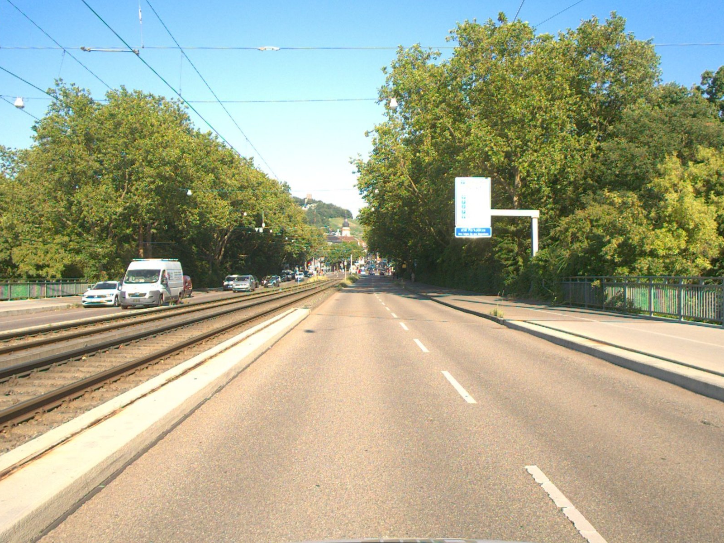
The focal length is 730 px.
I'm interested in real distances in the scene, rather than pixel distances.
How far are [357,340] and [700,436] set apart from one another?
36.7 feet

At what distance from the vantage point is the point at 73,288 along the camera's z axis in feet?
175

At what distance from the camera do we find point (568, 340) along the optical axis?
53.2ft

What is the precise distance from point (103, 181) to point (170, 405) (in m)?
56.3

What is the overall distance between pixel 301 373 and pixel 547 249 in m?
28.2

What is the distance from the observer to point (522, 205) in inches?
1778

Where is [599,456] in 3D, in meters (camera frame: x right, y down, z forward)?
(2.07, 1.53, 6.32)

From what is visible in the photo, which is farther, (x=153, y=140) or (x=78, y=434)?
(x=153, y=140)

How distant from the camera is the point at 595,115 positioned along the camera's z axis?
133 feet

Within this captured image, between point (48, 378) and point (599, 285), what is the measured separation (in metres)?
21.5

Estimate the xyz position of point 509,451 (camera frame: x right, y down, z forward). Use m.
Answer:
(1.31, 1.52, 6.45)

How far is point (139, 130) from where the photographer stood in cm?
5650

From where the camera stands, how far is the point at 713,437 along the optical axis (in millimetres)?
6988

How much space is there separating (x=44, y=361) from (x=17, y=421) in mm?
6048

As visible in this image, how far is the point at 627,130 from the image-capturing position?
1559 inches

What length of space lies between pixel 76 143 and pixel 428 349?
4854cm

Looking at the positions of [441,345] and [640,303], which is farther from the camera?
[640,303]

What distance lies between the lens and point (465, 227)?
39.6 metres

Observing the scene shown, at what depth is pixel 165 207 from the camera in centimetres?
6530

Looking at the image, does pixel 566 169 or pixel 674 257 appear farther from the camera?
pixel 566 169

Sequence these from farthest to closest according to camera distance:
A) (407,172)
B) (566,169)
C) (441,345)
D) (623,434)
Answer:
(407,172) → (566,169) → (441,345) → (623,434)

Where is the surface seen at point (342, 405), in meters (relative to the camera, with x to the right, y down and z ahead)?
(-0.23, 1.53, 8.77)

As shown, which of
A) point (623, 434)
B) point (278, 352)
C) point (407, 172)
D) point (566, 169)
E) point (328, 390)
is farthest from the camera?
point (407, 172)
